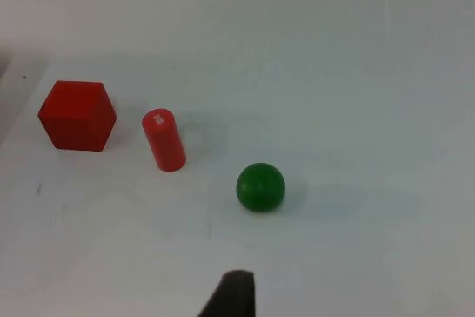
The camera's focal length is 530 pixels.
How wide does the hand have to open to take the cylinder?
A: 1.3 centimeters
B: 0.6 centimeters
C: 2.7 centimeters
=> C
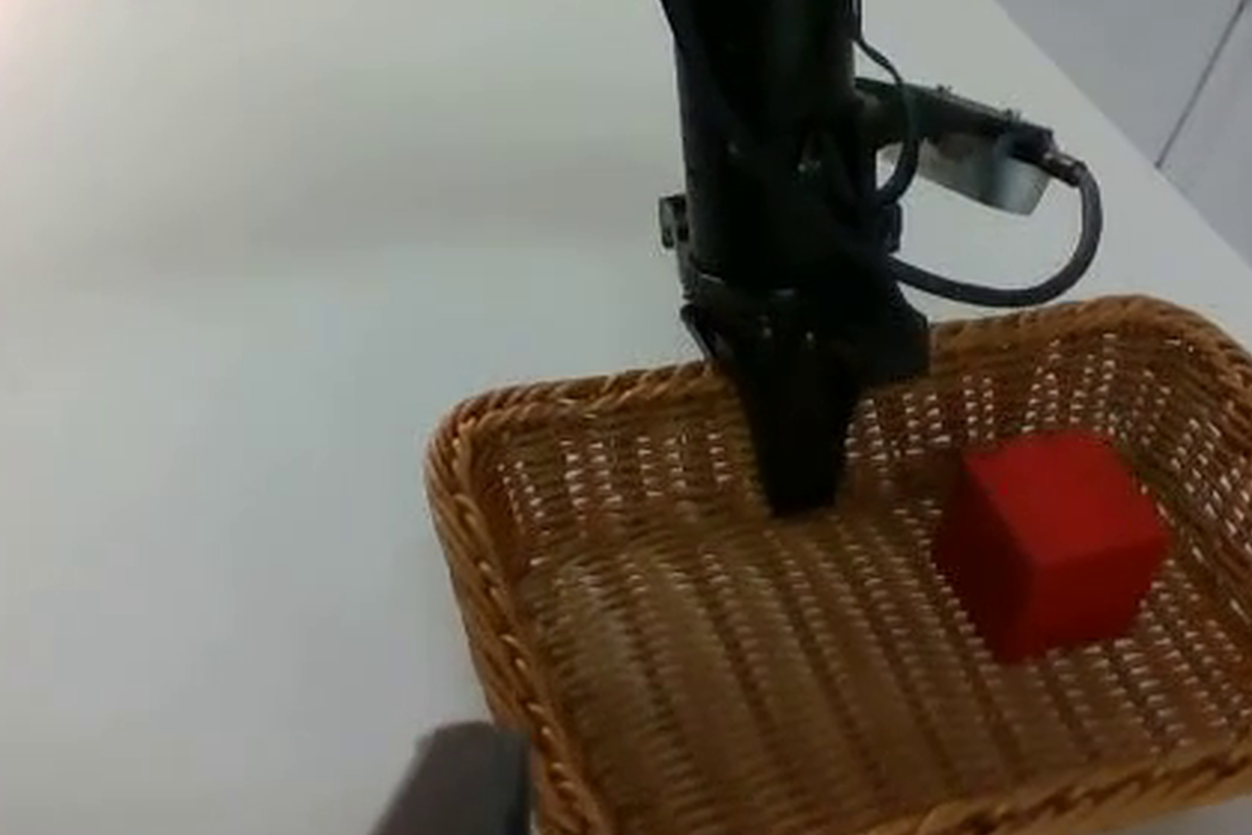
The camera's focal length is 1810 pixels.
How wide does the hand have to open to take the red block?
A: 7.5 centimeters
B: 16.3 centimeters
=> A
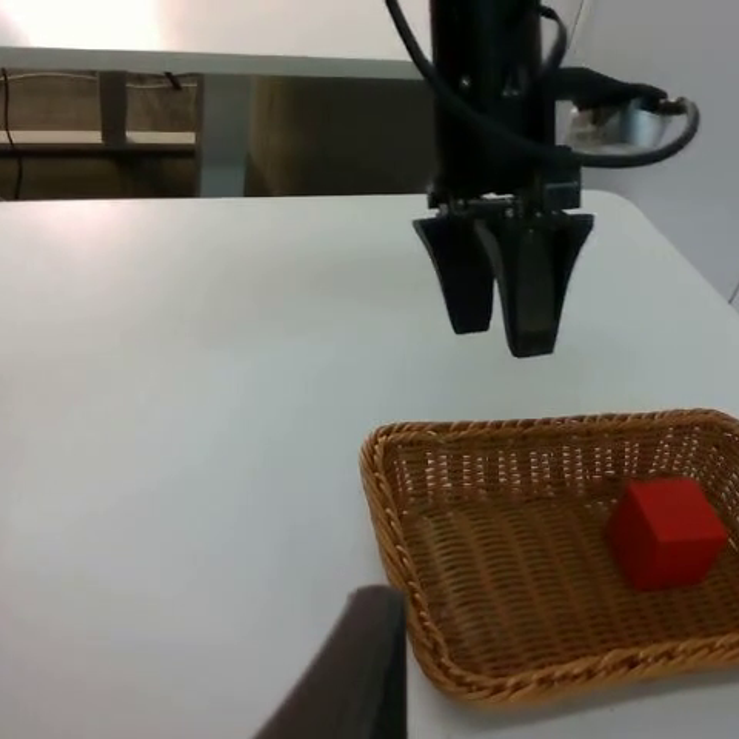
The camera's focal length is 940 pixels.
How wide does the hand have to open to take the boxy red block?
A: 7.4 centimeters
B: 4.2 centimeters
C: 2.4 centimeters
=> A
